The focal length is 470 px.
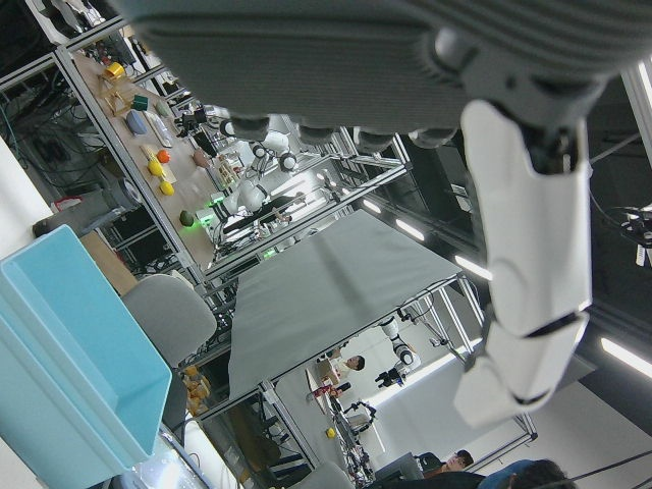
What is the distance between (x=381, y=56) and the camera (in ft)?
0.25

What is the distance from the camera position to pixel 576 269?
0.259 feet

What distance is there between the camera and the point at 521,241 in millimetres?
78

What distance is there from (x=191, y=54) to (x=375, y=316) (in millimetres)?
2504

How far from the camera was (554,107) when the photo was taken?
6.8 cm

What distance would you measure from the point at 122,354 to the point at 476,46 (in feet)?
2.82

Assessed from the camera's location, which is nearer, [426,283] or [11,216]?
[11,216]

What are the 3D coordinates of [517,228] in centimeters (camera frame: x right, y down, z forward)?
(3.1, -0.2, 7.8)

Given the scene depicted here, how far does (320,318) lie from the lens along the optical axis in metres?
2.83

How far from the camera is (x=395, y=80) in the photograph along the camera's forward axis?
0.08 m

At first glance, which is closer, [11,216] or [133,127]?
[11,216]

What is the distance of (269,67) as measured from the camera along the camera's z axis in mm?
80

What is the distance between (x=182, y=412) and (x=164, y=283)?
15.10 inches

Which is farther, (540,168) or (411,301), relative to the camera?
(411,301)

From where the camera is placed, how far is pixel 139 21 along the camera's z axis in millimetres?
75

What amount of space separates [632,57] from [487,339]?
0.177 feet

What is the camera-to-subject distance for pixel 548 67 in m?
0.06

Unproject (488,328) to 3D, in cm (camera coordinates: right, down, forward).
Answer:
(3.2, 1.7, 9.3)

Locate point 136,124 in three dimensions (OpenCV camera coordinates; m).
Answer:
(-0.966, -0.594, 2.374)

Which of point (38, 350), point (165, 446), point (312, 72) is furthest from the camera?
point (165, 446)

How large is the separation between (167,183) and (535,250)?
2.41m

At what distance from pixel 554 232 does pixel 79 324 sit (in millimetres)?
848

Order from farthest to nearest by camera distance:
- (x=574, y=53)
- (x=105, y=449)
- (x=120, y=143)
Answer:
(x=120, y=143) > (x=105, y=449) > (x=574, y=53)
